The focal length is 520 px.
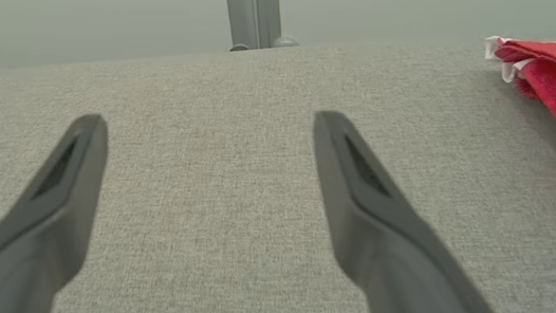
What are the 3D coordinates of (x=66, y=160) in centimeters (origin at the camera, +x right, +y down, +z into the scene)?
(-3.9, 0.1, 9.3)

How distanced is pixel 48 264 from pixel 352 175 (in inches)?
2.03

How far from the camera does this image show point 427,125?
1.108 ft

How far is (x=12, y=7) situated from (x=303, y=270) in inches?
26.70

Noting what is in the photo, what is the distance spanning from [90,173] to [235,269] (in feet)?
0.56

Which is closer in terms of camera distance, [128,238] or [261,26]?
[128,238]

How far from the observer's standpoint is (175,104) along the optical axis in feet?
1.23

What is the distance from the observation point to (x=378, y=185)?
0.09 m

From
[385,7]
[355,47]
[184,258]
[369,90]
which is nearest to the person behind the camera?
[184,258]

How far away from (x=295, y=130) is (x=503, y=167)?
0.379ft

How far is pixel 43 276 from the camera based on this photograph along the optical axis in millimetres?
75

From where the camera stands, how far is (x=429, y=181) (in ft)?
0.97

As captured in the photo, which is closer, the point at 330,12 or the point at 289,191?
the point at 289,191

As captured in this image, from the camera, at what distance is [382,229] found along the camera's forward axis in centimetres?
8.4

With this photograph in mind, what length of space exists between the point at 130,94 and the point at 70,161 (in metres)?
0.32

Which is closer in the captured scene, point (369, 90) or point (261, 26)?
point (369, 90)

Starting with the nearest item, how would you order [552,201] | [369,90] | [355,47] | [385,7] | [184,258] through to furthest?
1. [184,258]
2. [552,201]
3. [369,90]
4. [355,47]
5. [385,7]

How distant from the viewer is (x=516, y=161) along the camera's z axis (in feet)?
1.01

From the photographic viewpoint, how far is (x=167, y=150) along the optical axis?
32.6 centimetres

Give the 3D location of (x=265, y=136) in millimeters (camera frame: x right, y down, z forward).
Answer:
(-8, -13, 333)

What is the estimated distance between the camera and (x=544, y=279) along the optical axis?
247 millimetres

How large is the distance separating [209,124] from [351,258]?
0.878 feet

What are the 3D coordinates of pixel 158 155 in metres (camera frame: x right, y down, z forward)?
(-0.074, 0.000, 0.323)
